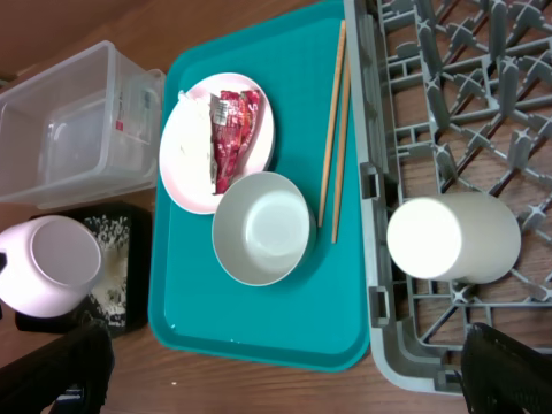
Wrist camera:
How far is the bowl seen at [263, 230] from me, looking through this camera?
~17.2 inches
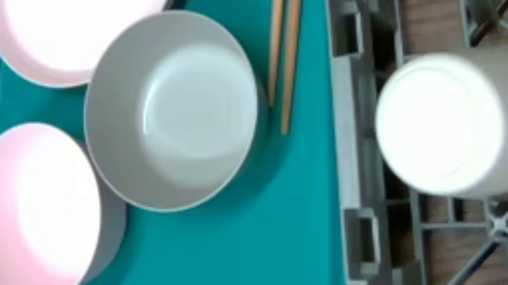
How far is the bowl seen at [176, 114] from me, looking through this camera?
~17.0 inches
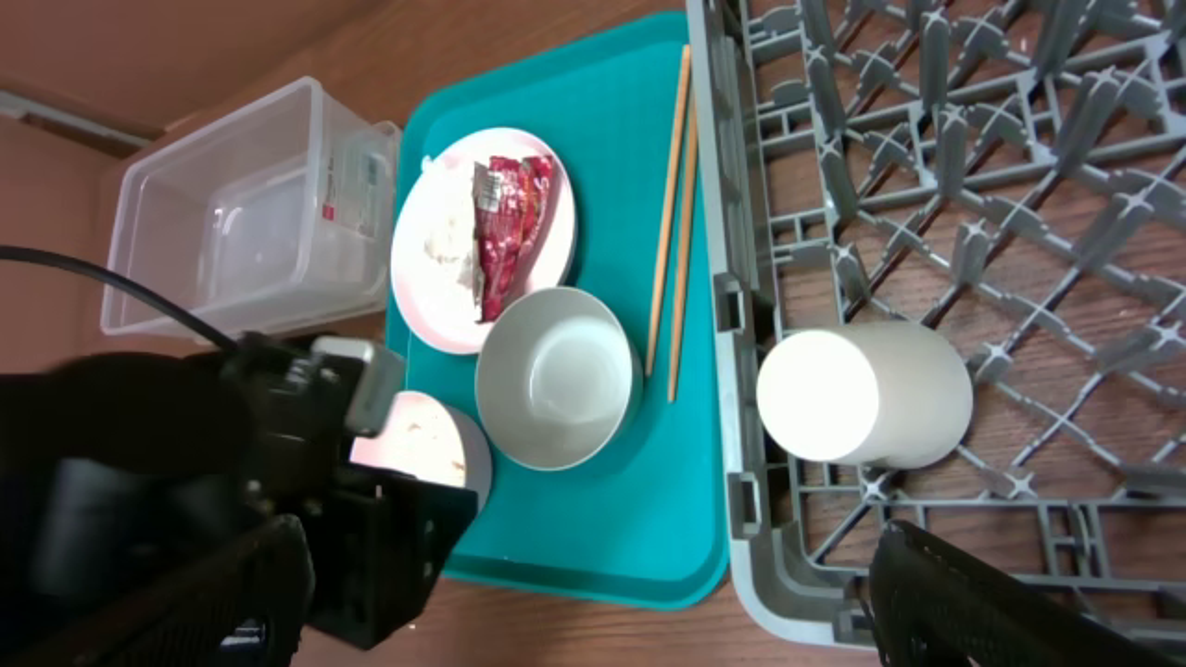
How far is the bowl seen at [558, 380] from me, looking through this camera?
~17.2 inches
